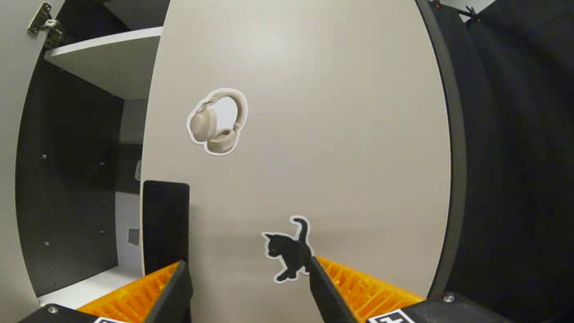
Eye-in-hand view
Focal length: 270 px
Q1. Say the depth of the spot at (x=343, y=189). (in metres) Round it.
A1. 0.19 metres

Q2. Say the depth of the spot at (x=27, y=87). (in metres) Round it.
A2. 0.21 metres

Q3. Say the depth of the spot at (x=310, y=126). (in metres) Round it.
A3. 0.19 metres

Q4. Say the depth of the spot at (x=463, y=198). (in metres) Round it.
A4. 0.19 metres

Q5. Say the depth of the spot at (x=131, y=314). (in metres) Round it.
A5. 0.08 metres

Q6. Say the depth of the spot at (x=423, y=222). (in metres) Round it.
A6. 0.19 metres

